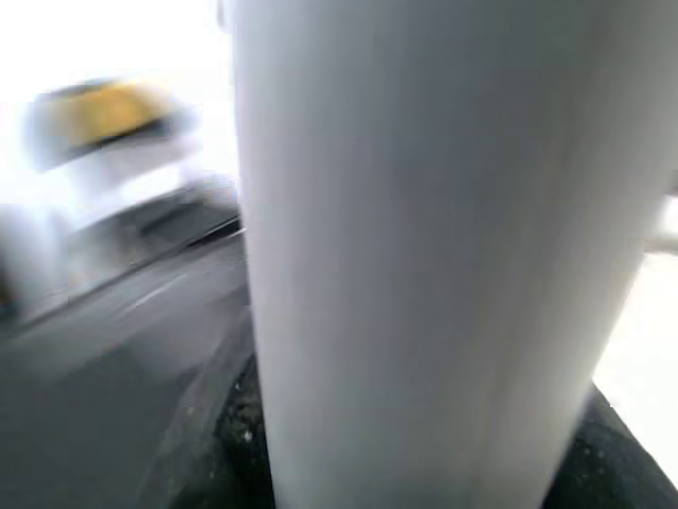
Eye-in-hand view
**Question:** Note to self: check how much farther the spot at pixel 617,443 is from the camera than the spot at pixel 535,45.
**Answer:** 0.8 inches

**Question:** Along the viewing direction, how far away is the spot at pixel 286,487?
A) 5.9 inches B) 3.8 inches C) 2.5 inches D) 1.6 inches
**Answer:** C

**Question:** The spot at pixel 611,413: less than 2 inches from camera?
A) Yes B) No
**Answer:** B

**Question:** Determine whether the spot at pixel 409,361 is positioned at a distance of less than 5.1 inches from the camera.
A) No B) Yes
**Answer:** B

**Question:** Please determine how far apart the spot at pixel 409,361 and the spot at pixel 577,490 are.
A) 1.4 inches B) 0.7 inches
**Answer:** A

